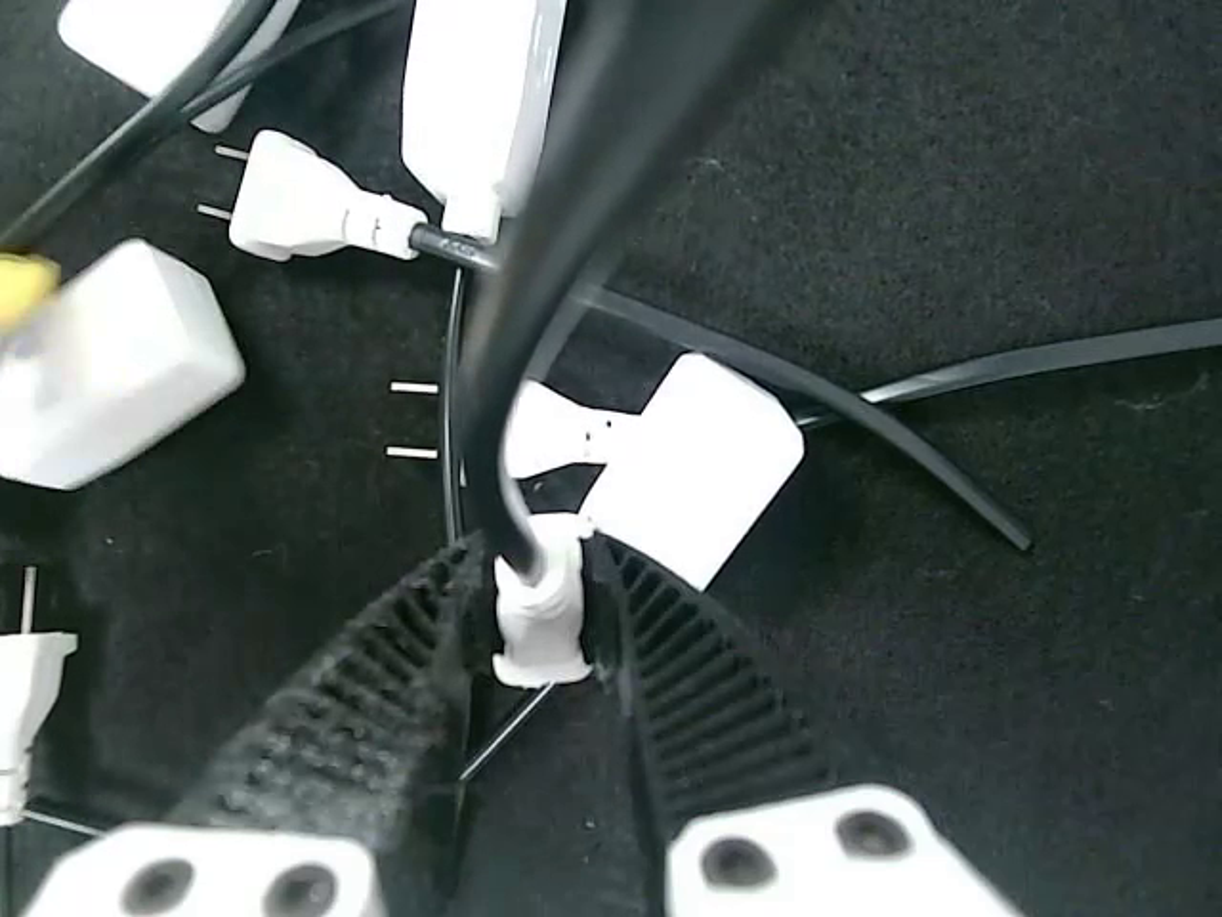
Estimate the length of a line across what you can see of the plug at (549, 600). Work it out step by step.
Real size ≈ 1.2 cm
Edge pixels: (494, 604), (582, 598)
Size in the image = √((582 − 494)² + (604 − 598)²) = 88 px
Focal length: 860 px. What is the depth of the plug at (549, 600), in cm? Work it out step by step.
Depth = focal length × real size / size in the image = 860 × 1.2 / 88 = 11.7 cm
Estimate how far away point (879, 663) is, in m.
0.160
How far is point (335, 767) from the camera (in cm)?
8.7
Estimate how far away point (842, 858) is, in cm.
7.5
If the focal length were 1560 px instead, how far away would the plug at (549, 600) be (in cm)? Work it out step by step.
Depth = focal length × real size / size in the image = 1560 × 1.2 / 88 = 21.3 cm
